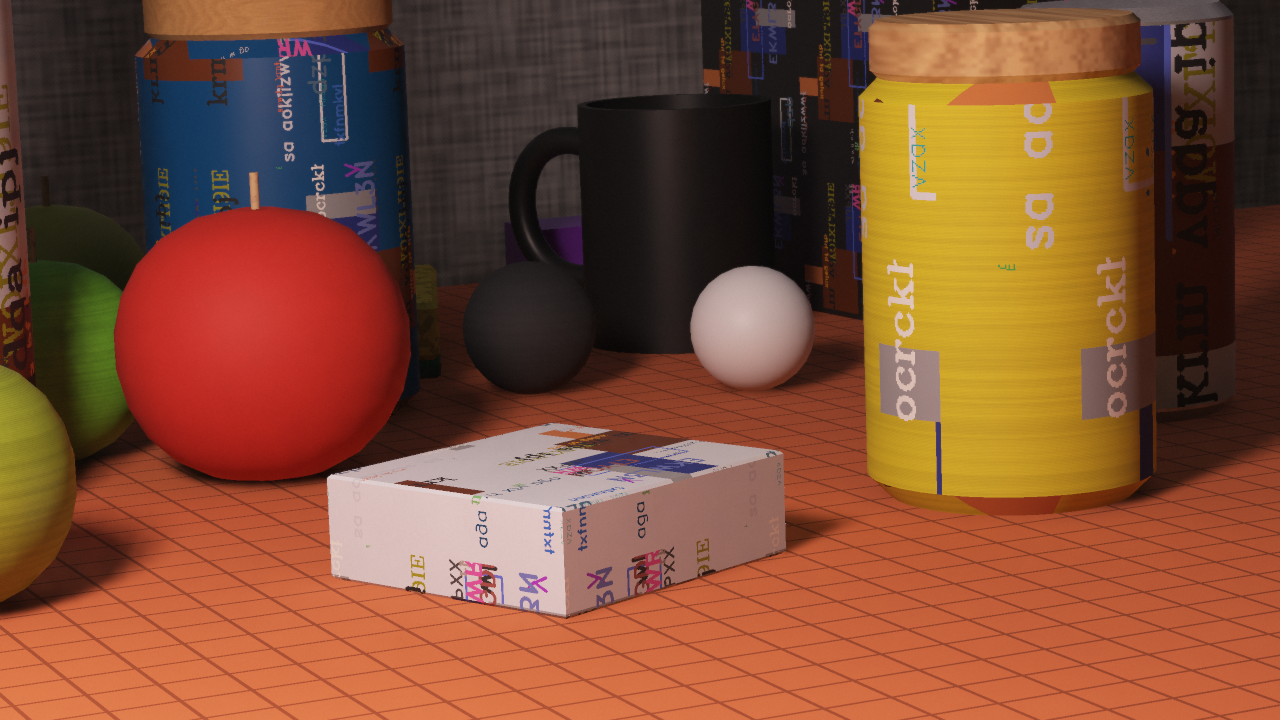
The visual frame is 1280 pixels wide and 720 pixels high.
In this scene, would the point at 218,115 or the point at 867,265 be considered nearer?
the point at 867,265

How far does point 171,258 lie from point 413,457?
4.87 inches

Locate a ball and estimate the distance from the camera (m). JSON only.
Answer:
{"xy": [752, 328], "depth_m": 1.000}

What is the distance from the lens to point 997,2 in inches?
43.75

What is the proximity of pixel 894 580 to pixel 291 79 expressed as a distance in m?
0.292

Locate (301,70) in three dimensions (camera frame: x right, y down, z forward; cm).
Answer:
(-10.1, -8.6, 95.4)

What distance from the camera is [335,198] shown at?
0.964 metres

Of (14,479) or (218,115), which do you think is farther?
(218,115)

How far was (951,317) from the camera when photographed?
2.663 feet

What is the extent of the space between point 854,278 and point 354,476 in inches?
16.65

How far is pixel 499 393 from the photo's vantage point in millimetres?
1033

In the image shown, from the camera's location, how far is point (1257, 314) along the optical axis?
1143mm

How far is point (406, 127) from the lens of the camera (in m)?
0.993

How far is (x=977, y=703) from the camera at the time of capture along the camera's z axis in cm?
64.5

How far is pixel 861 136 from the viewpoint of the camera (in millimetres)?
834

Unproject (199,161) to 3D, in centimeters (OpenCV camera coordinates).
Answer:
(-13.2, -6.0, 96.1)

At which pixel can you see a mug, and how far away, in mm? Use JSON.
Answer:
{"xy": [656, 207], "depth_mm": 1093}

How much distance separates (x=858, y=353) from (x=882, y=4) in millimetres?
129

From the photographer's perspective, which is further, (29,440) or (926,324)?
(926,324)
